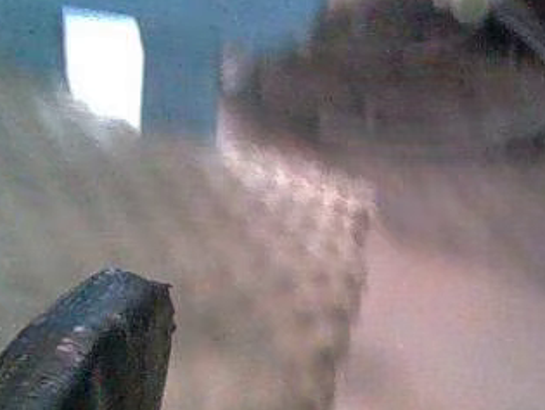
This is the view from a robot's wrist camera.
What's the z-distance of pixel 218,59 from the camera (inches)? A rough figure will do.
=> 17
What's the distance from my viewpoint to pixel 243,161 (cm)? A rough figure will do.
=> 40
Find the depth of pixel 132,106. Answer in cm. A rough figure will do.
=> 44
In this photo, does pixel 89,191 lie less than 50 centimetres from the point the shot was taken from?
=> Yes.
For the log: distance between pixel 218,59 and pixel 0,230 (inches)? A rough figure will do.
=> 6
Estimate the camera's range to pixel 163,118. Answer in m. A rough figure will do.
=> 0.44
